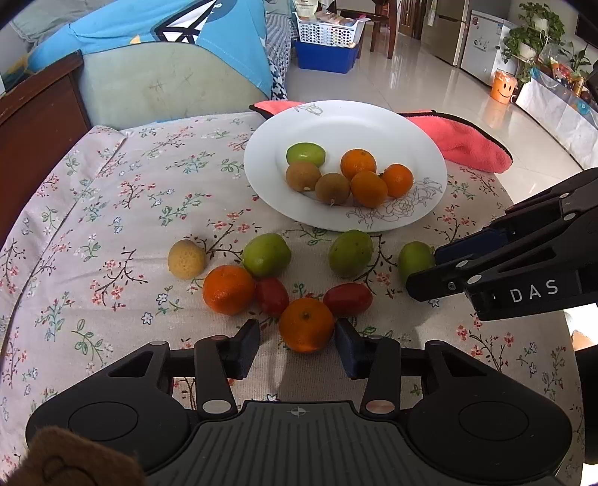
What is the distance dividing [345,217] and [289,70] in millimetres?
1701

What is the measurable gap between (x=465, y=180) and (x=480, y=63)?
8.789ft

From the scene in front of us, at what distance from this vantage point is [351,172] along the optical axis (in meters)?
0.233

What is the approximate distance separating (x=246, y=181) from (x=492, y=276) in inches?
9.08

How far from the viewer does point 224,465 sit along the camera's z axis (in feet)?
0.137

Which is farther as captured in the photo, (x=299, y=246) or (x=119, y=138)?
(x=119, y=138)

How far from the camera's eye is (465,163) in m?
0.293

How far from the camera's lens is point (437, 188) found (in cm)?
23.0

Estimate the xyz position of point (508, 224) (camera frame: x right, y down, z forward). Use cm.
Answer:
(13.0, -2.1, 13.8)

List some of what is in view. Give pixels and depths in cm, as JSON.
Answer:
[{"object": "drawn flower", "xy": [315, 110], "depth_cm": 30.5}, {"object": "small round orange mandarin", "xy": [307, 324], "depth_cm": 14.9}, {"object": "flowered tablecloth", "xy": [112, 224], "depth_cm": 22.9}, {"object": "pink fluffy towel", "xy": [471, 146], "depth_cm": 27.1}]

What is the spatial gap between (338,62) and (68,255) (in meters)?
1.751

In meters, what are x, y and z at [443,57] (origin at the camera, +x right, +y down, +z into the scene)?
(1.600, -2.230, 2.193)

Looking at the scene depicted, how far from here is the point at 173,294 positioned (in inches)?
7.30

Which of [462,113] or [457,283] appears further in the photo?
[462,113]

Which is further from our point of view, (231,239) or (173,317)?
(231,239)

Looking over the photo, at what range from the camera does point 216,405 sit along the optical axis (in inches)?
2.38

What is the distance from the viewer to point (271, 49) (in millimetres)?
622

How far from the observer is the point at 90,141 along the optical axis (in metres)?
0.299
